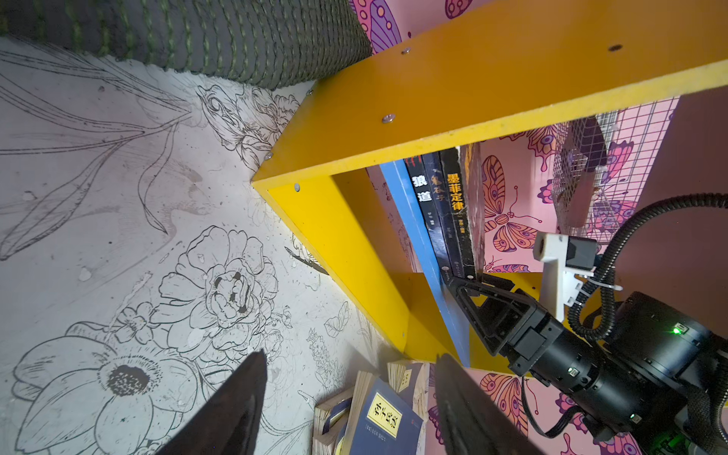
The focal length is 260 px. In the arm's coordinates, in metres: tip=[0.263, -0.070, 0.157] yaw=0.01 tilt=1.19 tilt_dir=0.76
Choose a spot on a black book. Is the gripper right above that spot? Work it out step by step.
Black book: pixel (468, 270)
Spot straight below the gripper: (140, 333)
Error right in the picture ≈ 0.244 m
Error up in the picture ≈ 0.041 m
Picture right, in the arm's axes = (cos(yaw), sin(yaw)) = (cos(0.01), sin(0.01)) = (1.000, 0.010)
Picture up, in the arm's axes = (-sin(yaw), cos(yaw)) = (-0.010, 1.000)
Move = error right × picture right + error up × picture up = 0.244 × (1.000, 0.010) + 0.041 × (-0.010, 1.000) = (0.244, 0.043) m
Goal = tip + move = (0.263, -0.070) + (0.244, 0.043) = (0.507, -0.027) m
Distance to move = √(0.244² + 0.043²) = 0.248 m
Lined up (within 0.02 m)? 0.248 ≥ 0.02, so no
